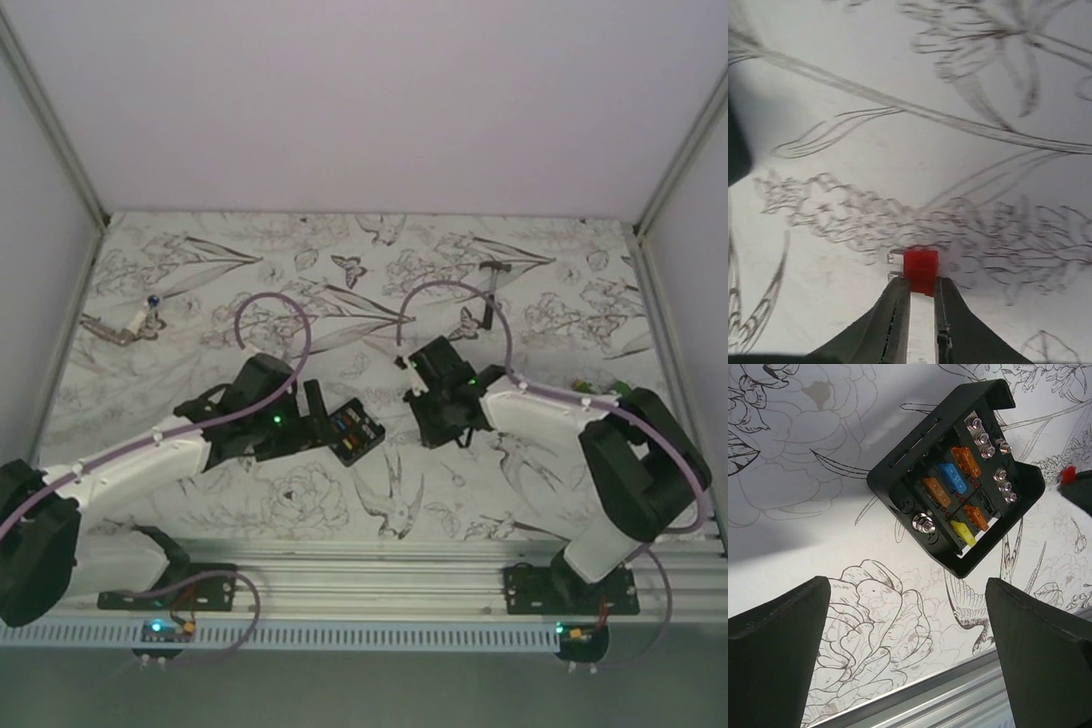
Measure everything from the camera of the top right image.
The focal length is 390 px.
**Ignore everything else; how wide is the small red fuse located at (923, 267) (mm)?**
13 millimeters

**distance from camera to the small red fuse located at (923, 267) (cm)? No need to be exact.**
15 centimeters

